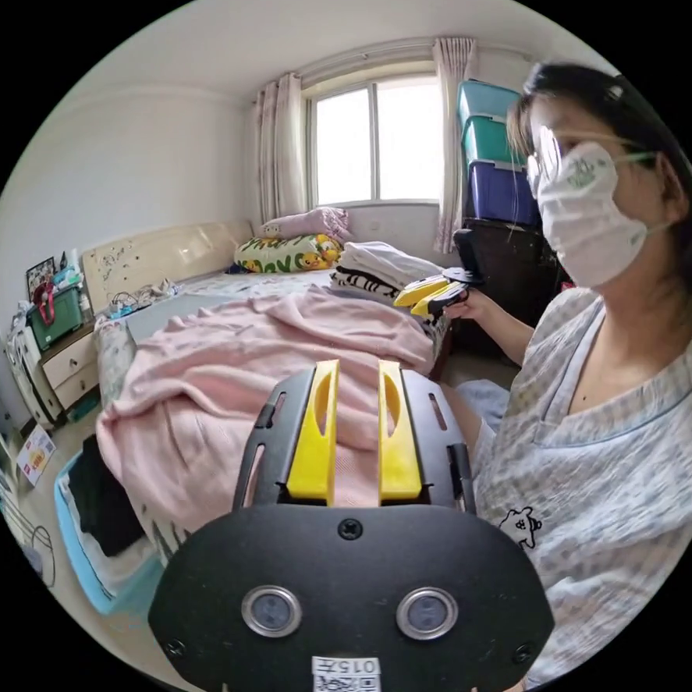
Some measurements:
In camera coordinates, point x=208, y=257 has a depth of 2.83 m.
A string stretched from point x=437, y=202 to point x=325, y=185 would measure 1.78 m.
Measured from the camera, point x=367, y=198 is 2.68 m away.
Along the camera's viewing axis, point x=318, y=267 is 2.25 m out.
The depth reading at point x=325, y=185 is 2.88 m.
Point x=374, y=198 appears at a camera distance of 2.61 m.
